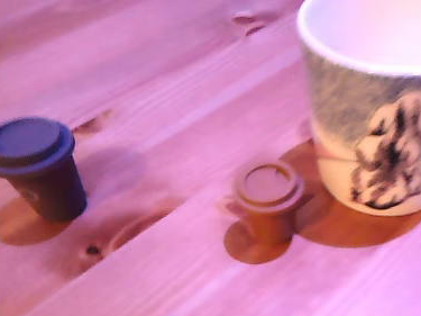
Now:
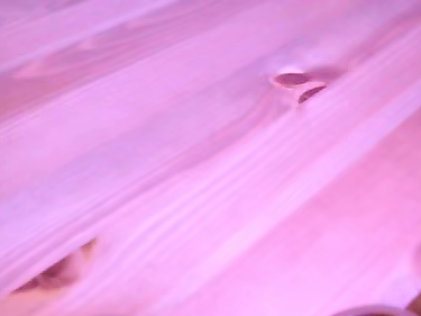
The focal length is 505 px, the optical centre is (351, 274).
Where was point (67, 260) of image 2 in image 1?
[94, 120]
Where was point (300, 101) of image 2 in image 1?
[246, 34]
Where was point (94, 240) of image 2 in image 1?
[110, 110]
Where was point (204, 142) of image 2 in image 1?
[179, 58]
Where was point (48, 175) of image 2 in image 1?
[80, 74]
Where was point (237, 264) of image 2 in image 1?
[193, 126]
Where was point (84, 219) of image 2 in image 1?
[103, 99]
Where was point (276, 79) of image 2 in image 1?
[233, 19]
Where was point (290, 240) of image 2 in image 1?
[226, 115]
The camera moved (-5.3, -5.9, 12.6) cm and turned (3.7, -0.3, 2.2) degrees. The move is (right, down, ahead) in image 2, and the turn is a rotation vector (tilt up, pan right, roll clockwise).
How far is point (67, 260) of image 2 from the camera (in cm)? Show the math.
Match in image 1: (94, 120)
Lens distortion: small
Without the rotation = (94, 120) rotated by (-3.7, 0.3, -2.2) degrees = (97, 165)
Disparity in y = 165 - 260 = -95 px
Pixels from centre = 165 - 274 = -109 px
Depth = (focal length * move down - pixels from centre * move ahead) / disparity = (505 * (-5.9) - (-109) * 12.6) / (-95) = (-2979.5 - (-1373.4)) / (-95) = -1606.1 / (-95) = 16.9 cm
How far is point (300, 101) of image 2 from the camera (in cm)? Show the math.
Match in image 1: (246, 34)
Lens distortion: small
Without the rotation = (246, 34) rotated by (-3.7, 0.3, -2.2) degrees = (243, 77)
Disparity in x = 243 - 300 = -57 px
Pixels from centre = 243 - 351 = -108 px
Depth = (focal length * move right - pixels from centre * move ahead) / disparity = (505 * (-5.3) - (-108) * 12.6) / (-57) = (-2676.5 - (-1360.8)) / (-57) = -1315.7 / (-57) = 23.1 cm
